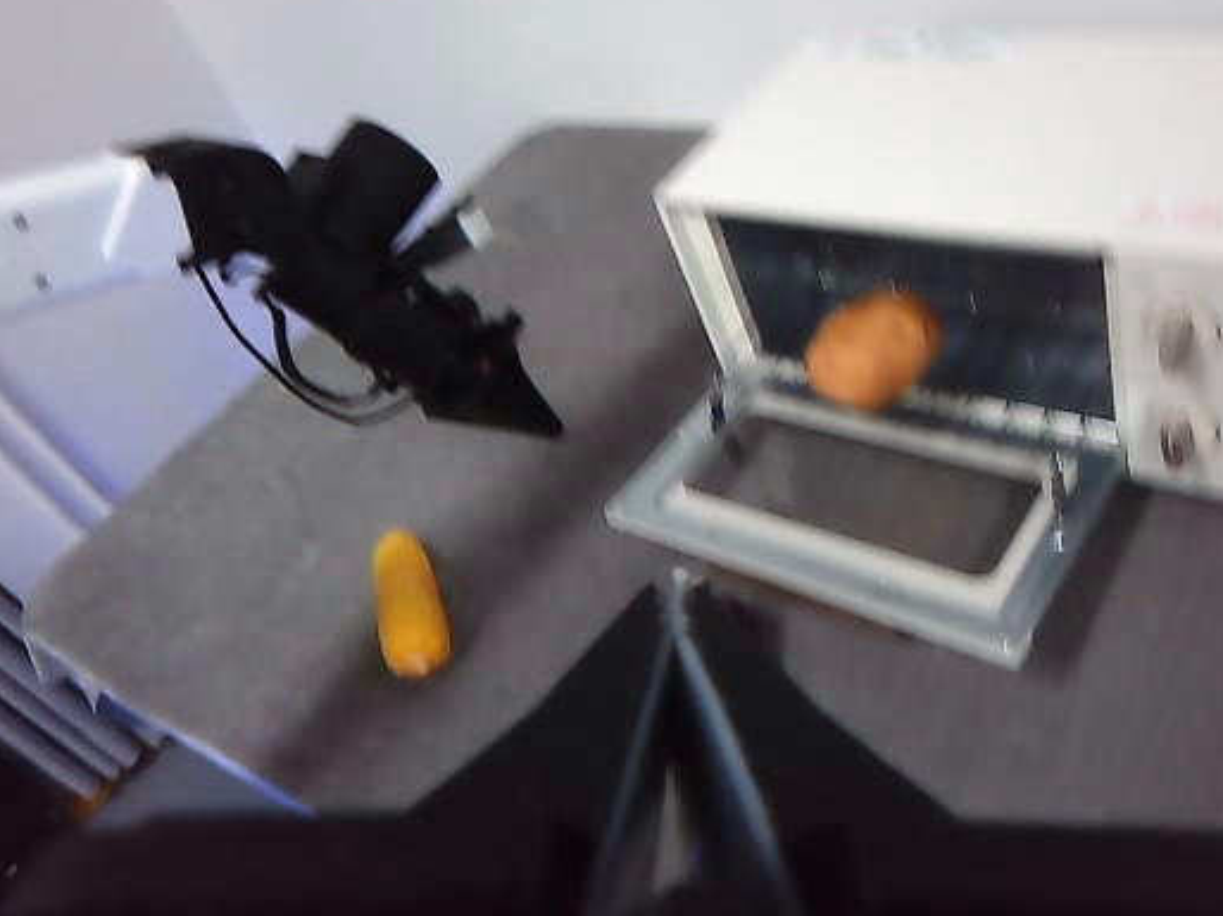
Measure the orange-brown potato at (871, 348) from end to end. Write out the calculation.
Real size ≈ 8.4 cm
Edges: (818, 392), (927, 303)
Size in the image = sqrt((927 - 818)^2 + (392 - 303)^2) = 141 px
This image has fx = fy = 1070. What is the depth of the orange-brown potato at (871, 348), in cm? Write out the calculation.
Distance = focal length * real size / size in the image = 1070 * 8.4 / 141 = 63.7 cm
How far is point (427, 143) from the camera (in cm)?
143.7
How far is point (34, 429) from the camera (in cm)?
147.8
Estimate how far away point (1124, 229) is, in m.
0.54
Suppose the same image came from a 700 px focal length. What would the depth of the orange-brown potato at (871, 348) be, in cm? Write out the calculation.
Distance = focal length * real size / size in the image = 700 * 8.4 / 141 = 41.7 cm
